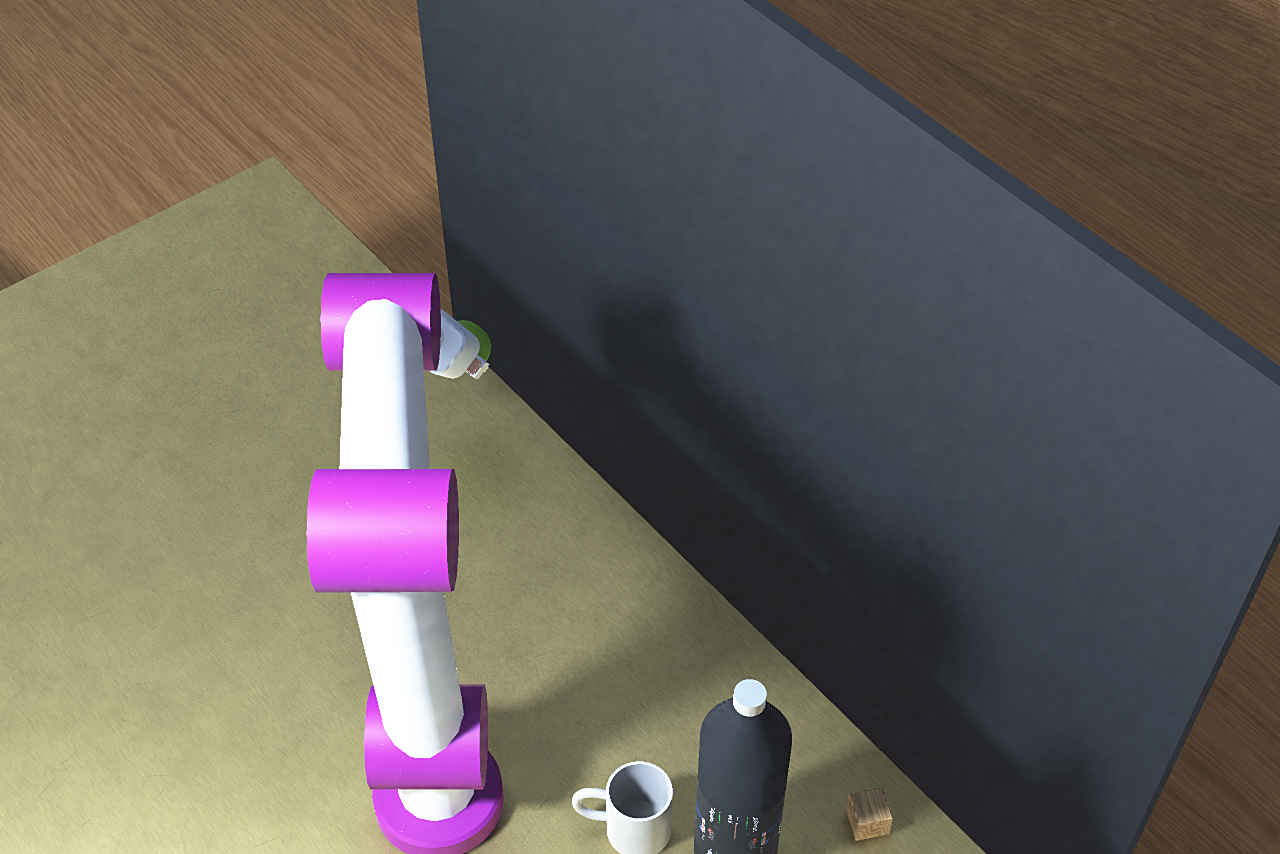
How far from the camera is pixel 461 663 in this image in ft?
6.599

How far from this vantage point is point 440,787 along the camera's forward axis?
1.774 metres

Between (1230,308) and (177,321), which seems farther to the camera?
(1230,308)

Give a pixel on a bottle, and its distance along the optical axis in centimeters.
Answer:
(742, 774), 165.8 centimeters

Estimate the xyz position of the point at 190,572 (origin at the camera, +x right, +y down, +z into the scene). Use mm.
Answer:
(-530, 172, 2091)

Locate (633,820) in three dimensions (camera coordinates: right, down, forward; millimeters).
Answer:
(-7, 399, 1795)

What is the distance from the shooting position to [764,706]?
1.633 metres

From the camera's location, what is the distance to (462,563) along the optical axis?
210.0 centimetres

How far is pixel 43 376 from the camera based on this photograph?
2.288m

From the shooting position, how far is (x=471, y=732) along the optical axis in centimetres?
174.4

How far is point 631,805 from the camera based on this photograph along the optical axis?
6.212 feet

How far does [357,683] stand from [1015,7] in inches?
100.64

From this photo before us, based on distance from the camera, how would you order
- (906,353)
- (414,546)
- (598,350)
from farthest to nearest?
1. (598,350)
2. (906,353)
3. (414,546)

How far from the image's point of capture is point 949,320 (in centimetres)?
191.8

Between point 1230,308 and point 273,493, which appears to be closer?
point 273,493

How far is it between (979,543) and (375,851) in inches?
30.75

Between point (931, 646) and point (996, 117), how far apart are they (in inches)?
79.73

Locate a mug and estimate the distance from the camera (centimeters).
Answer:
[633, 808], 189.1 centimeters

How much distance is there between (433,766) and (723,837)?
0.296 meters
